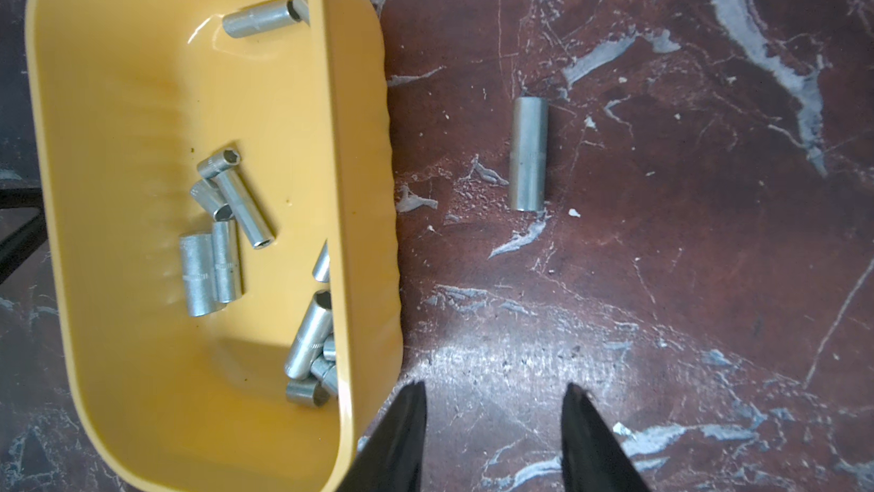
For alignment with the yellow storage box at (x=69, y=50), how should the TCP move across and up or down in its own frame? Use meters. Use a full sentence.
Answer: In the wrist camera view, aligning the jaws with the yellow storage box at (x=69, y=50) takes a move of 0.209 m to the left and 0.070 m up.
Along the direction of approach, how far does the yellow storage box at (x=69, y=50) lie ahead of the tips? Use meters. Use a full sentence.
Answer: The gripper's remaining advance to be level with the yellow storage box at (x=69, y=50) is 0.124 m.
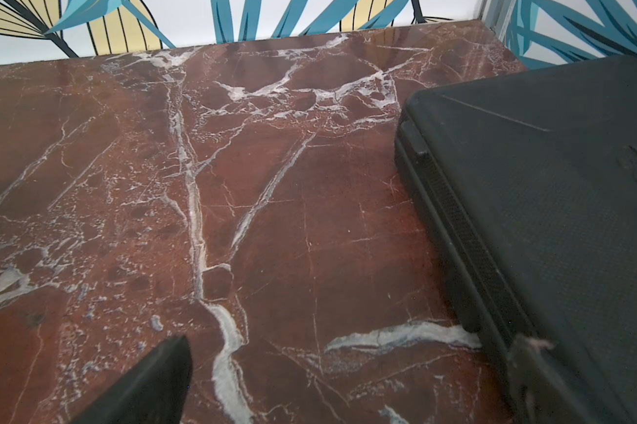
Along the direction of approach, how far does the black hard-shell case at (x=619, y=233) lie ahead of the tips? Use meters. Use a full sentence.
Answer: The gripper's remaining advance to be level with the black hard-shell case at (x=619, y=233) is 0.059 m.
